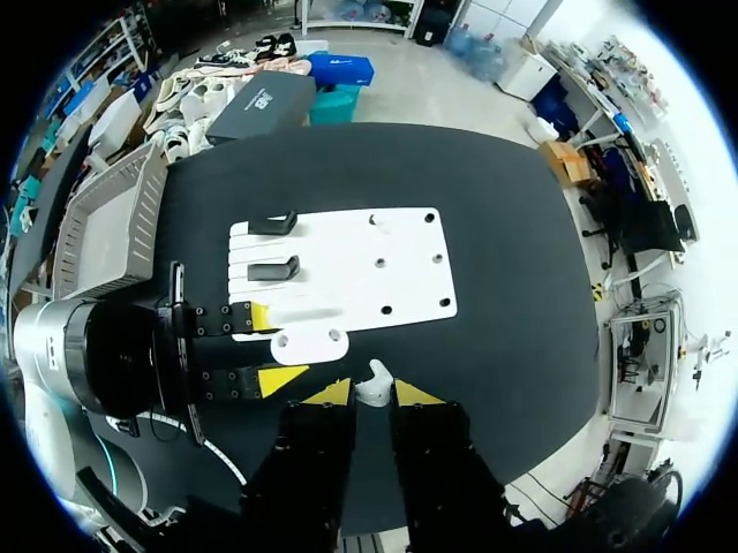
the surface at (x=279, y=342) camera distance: 14.2 centimetres.
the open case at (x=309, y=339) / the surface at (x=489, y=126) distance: 207.7 centimetres.
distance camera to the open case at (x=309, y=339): 14.6 centimetres.
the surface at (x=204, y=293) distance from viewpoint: 27.6 centimetres.
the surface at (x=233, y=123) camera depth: 45.2 centimetres.
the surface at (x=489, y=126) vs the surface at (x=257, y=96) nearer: The surface at (x=257, y=96).
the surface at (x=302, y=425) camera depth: 8.5 centimetres.
